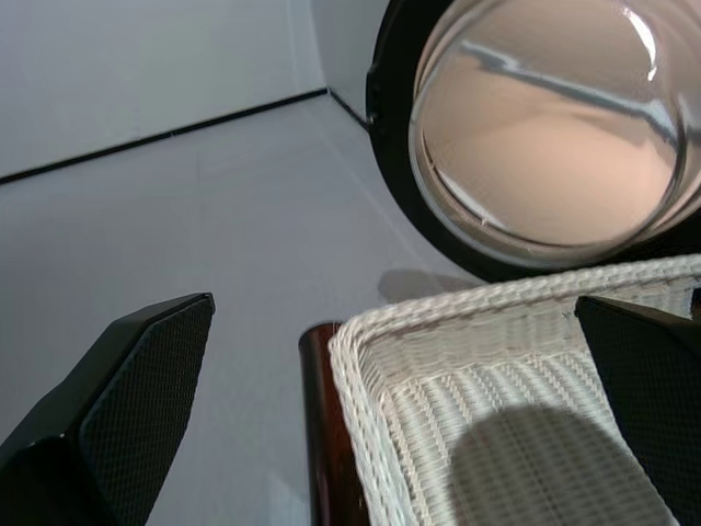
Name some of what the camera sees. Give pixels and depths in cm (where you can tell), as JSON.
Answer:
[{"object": "dark red-brown support", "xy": [323, 439], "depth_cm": 29.5}, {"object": "round glass door", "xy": [548, 133]}]

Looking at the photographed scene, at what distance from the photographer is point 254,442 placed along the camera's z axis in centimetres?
68.5

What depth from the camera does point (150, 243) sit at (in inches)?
44.09

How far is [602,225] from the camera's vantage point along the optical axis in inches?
15.53

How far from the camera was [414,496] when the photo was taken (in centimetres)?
26.9

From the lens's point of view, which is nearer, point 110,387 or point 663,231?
point 110,387

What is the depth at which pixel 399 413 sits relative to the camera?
12.02 inches

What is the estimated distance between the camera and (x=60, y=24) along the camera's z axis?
1341mm

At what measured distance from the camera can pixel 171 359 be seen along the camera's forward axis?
0.283 feet

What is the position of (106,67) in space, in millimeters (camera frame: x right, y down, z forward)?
(-815, -677, 1455)

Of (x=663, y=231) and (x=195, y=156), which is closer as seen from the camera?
(x=663, y=231)

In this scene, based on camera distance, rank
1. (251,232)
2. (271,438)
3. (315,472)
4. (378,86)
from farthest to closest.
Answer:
(251,232) → (271,438) → (378,86) → (315,472)

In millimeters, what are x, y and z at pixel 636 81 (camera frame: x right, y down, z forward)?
(220, -140, 324)

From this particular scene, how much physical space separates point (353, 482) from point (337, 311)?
0.605 meters

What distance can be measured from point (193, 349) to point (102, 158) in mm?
1730

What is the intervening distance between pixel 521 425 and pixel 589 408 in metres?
0.055

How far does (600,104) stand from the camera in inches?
13.57

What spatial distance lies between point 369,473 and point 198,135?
64.14 inches
